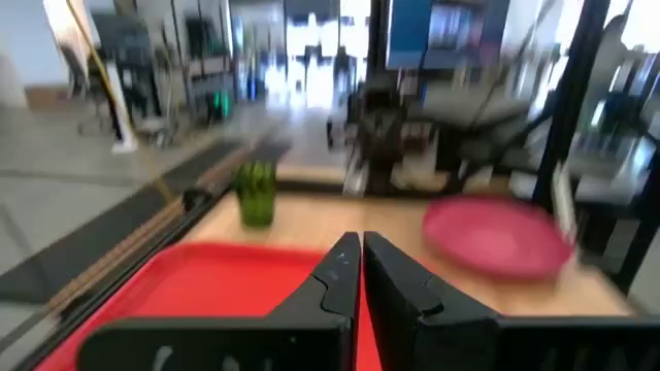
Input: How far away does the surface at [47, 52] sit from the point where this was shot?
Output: 4522 millimetres
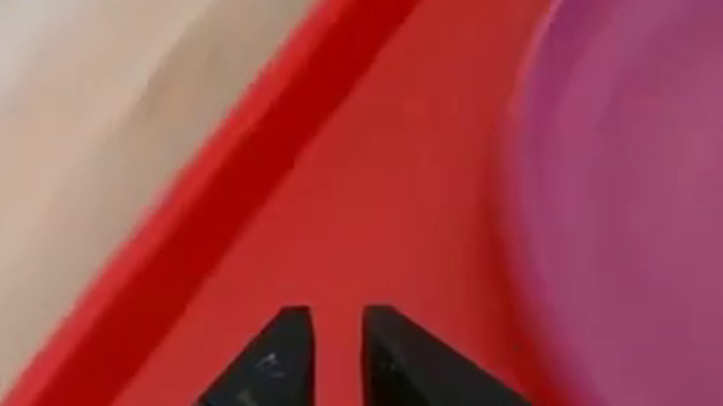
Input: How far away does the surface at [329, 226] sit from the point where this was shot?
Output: 235 millimetres
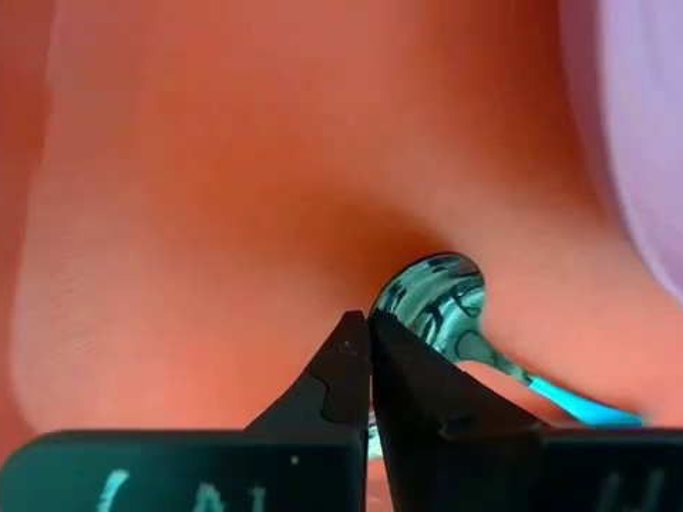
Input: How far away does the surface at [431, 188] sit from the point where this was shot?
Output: 117 millimetres
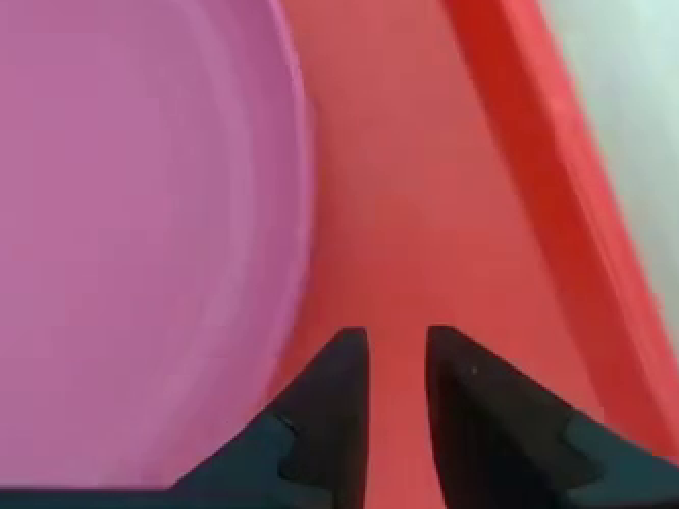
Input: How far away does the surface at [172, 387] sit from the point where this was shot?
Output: 196 millimetres
